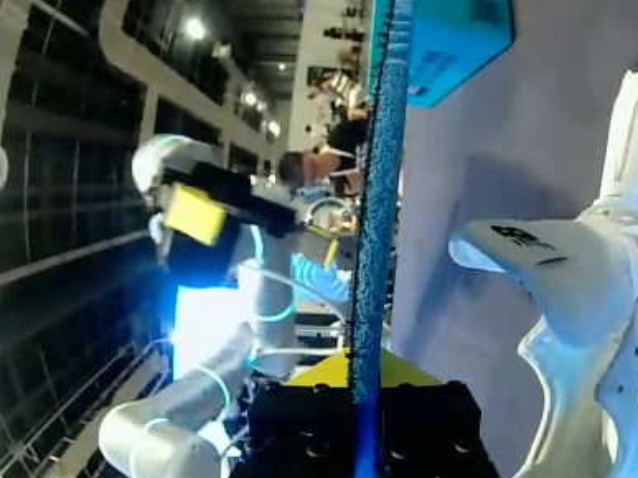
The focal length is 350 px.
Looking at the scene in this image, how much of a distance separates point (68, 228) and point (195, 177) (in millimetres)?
5956

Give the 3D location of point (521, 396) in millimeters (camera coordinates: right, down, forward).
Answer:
(217, 180, 308)

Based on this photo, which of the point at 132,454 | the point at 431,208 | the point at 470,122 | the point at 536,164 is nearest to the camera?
the point at 536,164

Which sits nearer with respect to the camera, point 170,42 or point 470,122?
point 470,122

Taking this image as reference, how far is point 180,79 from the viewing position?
6.709m

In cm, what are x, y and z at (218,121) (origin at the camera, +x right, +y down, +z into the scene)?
(-249.1, -279.1, 782.0)

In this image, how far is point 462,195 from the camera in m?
0.523

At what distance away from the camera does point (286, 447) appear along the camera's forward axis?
2.65 inches

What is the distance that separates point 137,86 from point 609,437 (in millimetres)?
7380

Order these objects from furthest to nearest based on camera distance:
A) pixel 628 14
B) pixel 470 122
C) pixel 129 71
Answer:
pixel 129 71
pixel 470 122
pixel 628 14

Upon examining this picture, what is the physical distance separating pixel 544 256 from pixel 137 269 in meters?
7.432

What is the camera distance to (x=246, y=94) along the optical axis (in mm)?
7827

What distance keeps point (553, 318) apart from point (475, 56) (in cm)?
44.7

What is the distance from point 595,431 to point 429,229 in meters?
0.578

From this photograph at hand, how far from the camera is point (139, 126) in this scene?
5.991 metres

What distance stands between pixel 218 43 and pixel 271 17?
1.449 meters

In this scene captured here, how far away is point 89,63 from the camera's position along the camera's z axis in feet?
14.281

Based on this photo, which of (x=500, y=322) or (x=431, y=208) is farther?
(x=431, y=208)

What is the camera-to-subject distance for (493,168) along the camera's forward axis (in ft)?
1.363

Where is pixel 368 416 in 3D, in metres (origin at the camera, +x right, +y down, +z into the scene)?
(0.012, 0.046, 0.081)

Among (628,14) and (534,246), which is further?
(628,14)

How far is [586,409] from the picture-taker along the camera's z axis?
0.143m

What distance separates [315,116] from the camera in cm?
722.0
